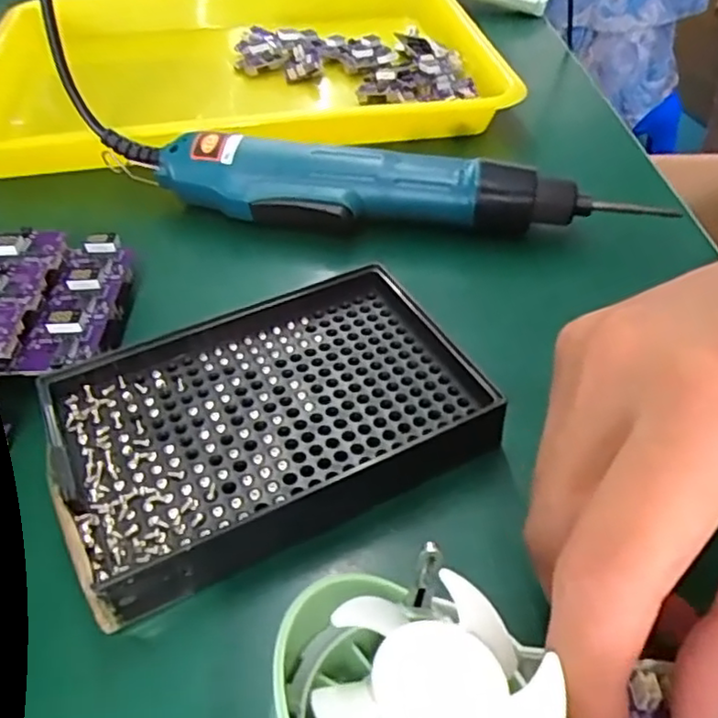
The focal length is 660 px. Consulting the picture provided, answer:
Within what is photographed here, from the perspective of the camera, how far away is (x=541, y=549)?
0.157 m

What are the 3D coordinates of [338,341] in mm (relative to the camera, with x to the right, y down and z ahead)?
(-8, -7, 255)

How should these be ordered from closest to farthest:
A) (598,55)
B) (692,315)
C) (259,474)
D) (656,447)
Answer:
(656,447)
(692,315)
(259,474)
(598,55)

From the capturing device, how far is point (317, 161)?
1.043ft

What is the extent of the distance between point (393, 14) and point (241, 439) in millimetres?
452

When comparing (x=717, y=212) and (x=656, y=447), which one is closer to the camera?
(x=656, y=447)

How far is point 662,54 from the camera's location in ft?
3.171

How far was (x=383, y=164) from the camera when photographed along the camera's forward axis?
312mm

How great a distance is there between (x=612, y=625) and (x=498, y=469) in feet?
0.356

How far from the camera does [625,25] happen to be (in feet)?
2.884

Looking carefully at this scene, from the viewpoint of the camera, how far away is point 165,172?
13.16 inches

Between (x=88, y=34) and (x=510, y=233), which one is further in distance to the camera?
(x=88, y=34)

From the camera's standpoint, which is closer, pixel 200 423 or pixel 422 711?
pixel 422 711

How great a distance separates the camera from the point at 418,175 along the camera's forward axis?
311 millimetres

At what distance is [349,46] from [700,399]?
419 millimetres

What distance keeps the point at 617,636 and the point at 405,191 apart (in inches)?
9.19

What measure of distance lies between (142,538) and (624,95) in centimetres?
97.4

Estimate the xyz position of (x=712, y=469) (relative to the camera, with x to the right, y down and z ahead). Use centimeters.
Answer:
(6.6, 2.0, 12.2)

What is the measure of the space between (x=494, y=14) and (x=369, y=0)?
105 mm

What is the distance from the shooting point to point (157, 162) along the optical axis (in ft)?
1.119

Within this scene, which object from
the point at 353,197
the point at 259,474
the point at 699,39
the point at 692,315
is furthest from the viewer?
the point at 699,39

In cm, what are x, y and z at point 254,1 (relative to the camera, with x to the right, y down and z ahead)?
(-8.4, -28.8, 53.0)

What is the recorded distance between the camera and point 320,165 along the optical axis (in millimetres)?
317
